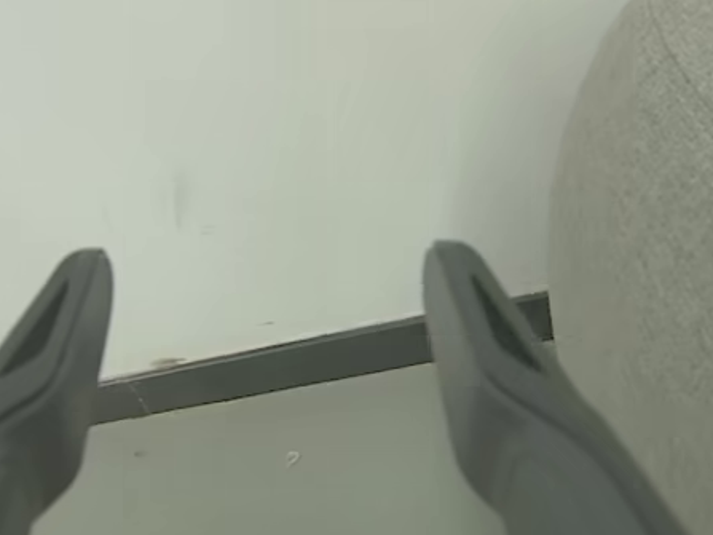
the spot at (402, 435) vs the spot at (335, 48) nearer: the spot at (335, 48)
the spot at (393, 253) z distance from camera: 52.9 cm
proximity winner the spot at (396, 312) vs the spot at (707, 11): the spot at (707, 11)
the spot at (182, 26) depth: 39.8 cm
